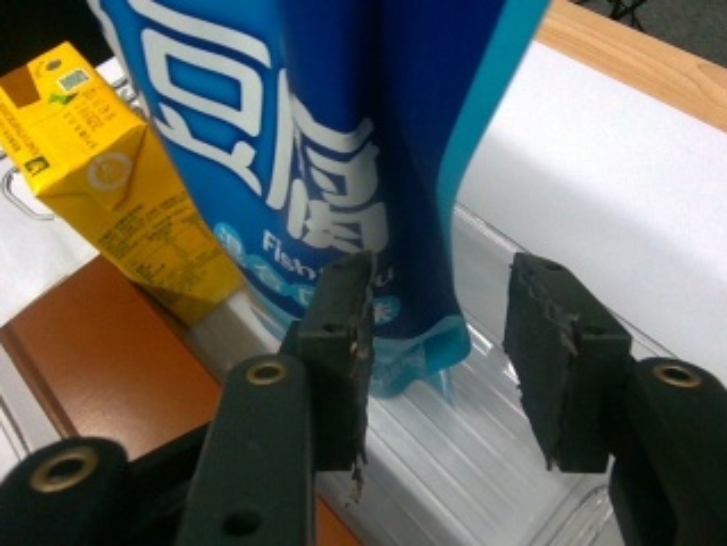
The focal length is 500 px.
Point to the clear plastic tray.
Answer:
[480, 453]

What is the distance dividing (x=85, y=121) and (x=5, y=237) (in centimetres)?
12.0

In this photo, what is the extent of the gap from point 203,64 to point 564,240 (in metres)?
0.201

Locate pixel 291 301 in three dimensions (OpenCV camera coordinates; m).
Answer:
(-0.020, 0.008, 0.142)

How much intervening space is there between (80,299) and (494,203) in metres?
0.200

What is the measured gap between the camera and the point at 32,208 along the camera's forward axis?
24.1 centimetres

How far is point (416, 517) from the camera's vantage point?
0.198 m

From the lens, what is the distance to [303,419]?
0.062 metres

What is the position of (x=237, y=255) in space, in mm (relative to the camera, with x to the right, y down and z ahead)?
(-36, -5, 145)

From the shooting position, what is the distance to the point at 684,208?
249mm

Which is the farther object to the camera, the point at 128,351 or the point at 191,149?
the point at 128,351

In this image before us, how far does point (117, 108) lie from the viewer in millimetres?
167

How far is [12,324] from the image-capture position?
19.4cm

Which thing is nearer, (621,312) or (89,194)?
(89,194)

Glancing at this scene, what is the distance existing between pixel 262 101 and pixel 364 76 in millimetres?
34

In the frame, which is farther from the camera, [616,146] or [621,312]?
[616,146]

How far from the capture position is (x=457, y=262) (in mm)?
254

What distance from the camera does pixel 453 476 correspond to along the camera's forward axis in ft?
0.667
